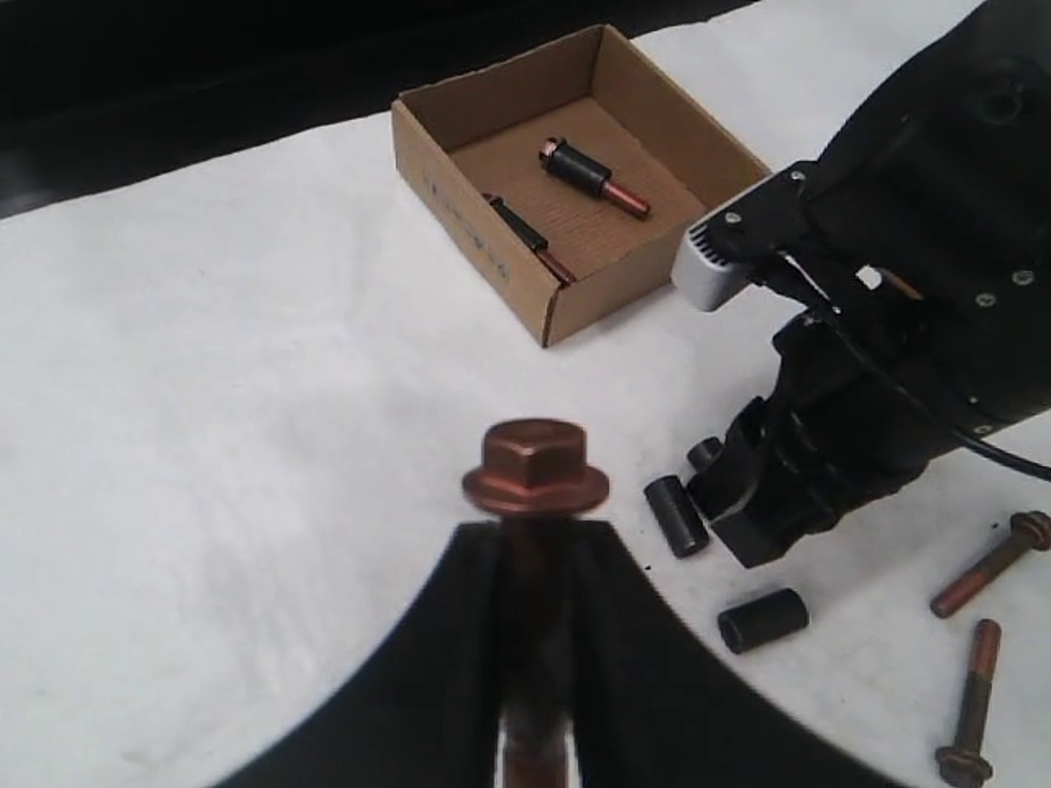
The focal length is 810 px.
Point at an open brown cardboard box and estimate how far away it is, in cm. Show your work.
Pixel: (493, 181)
Edges: (460, 251), (667, 77)
Size in pixels = √((667 - 460)² + (251 - 77)²) = 270 px
True size ≈ 15.1 cm
Distance = focal length × true size / size in pixels = 810 × 15.1 / 270 = 45.3 cm
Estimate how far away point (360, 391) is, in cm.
38.9
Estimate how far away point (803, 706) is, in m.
0.33
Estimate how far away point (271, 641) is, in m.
0.33
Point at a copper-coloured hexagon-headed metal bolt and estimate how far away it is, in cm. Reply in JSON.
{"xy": [534, 468], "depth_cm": 10.3}
